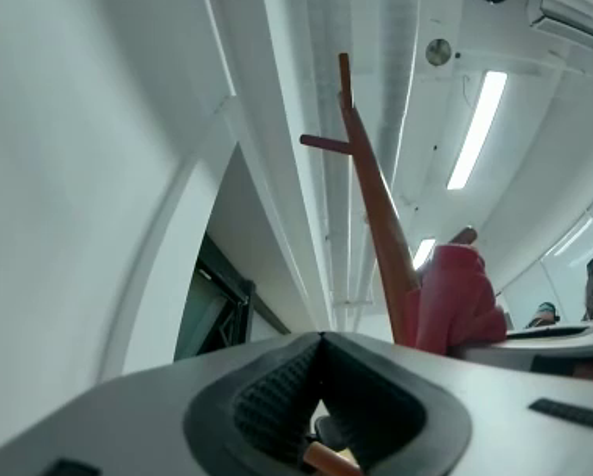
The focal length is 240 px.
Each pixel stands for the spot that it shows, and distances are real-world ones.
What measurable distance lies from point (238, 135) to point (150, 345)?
1.767 feet

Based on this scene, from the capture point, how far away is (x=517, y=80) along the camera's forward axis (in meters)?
1.408

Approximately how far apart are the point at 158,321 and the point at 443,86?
2.457 m

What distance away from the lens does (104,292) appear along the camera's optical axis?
23.9 cm

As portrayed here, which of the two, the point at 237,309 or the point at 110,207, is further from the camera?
the point at 237,309

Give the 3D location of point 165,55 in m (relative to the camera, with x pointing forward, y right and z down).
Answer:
(0.321, -0.239, -0.315)

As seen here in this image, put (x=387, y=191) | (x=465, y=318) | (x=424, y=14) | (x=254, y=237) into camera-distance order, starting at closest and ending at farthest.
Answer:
(x=465, y=318), (x=387, y=191), (x=254, y=237), (x=424, y=14)

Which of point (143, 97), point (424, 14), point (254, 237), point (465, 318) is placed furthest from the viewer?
point (424, 14)

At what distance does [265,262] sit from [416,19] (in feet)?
3.690

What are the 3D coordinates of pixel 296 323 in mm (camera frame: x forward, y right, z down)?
(2207, -6, 817)

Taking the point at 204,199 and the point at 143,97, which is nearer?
the point at 143,97

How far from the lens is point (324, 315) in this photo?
2.625 metres

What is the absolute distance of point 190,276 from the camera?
373 millimetres

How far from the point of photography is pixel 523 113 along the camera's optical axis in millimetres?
1668

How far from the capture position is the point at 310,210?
4.362 ft

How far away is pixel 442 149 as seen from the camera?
2203 millimetres

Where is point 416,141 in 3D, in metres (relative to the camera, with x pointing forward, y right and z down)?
(2.142, 1.248, -0.995)

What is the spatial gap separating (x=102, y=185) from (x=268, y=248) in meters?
0.829

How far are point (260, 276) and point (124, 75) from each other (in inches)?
45.28

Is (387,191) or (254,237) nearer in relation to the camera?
(387,191)

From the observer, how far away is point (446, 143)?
2.124m

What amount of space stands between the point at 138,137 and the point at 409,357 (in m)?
0.397

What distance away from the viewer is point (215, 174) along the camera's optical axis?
47.8 centimetres
